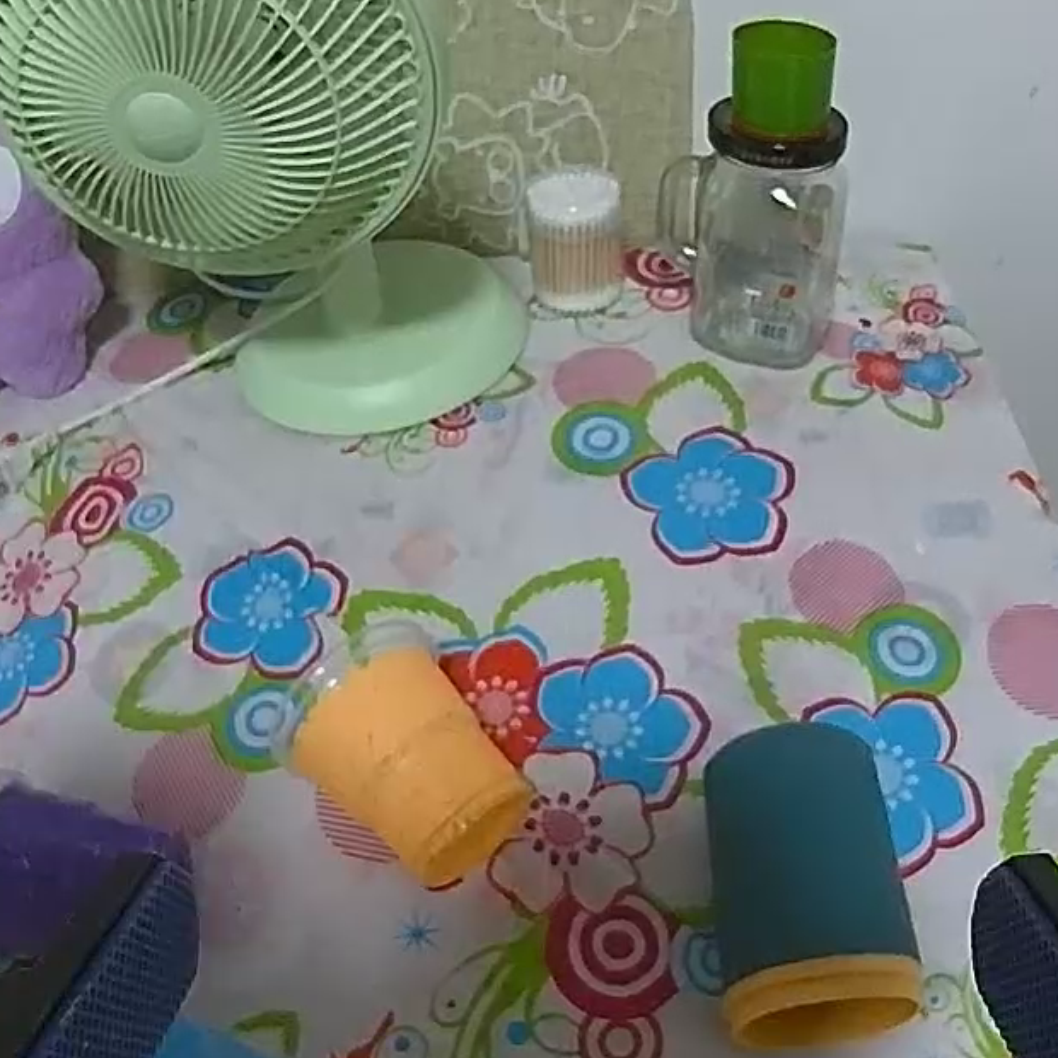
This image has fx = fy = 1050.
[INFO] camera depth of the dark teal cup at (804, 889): 32.4 centimeters
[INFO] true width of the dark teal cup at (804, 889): 6.4 centimeters
